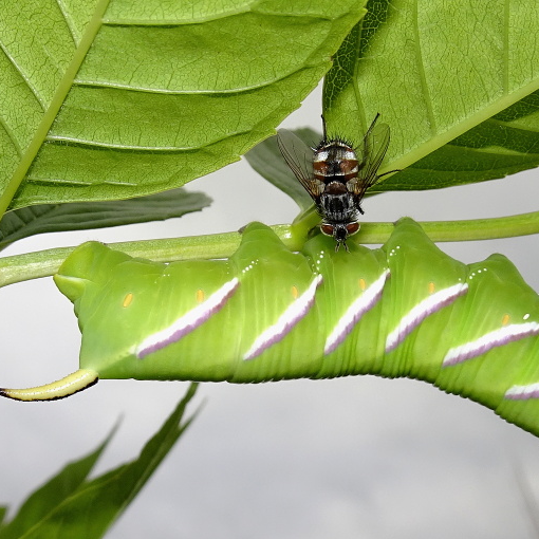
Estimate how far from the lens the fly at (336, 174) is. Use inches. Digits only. 4.3
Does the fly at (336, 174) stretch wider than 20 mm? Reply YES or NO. NO
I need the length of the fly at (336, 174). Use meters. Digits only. 0.012
